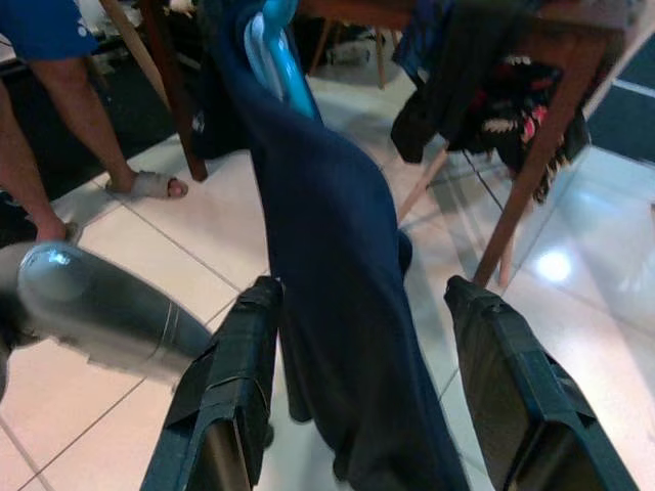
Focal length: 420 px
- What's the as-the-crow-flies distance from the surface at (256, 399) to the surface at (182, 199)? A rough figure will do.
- Looks like 1318 millimeters.
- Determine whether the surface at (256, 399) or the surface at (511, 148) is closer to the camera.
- The surface at (256, 399).
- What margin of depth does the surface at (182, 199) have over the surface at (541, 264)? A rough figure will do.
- Estimated 234 millimeters.
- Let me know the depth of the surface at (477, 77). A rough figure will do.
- 721 millimeters or so.
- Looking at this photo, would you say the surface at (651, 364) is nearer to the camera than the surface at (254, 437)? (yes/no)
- No
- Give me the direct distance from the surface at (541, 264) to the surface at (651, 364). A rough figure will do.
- The distance is about 310 millimeters.
